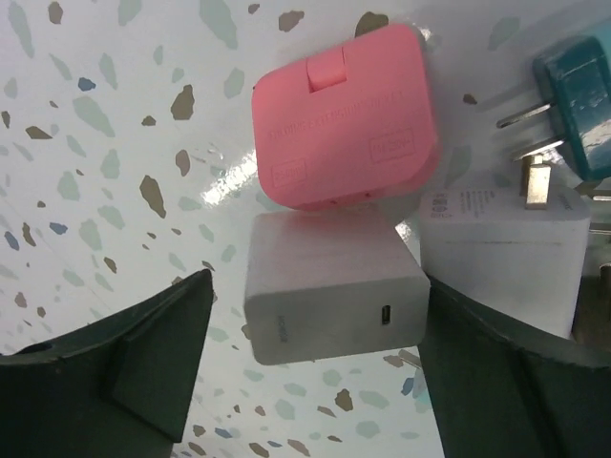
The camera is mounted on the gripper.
If this camera image were flipped horizontally twice, which side of the blue plug at pixel (x=571, y=71) would the boxy white plug at pixel (x=338, y=286) be on: left or right? Return JSON.
=> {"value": "left"}
In the camera image, if the gripper moves a little to the right, is it moving toward or away from the blue plug at pixel (x=571, y=71)? Return JSON.
=> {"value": "toward"}
Reading the image from its top edge downward, does the boxy white plug at pixel (x=338, y=286) come before the blue plug at pixel (x=571, y=71)? Return JSON.
=> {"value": "no"}
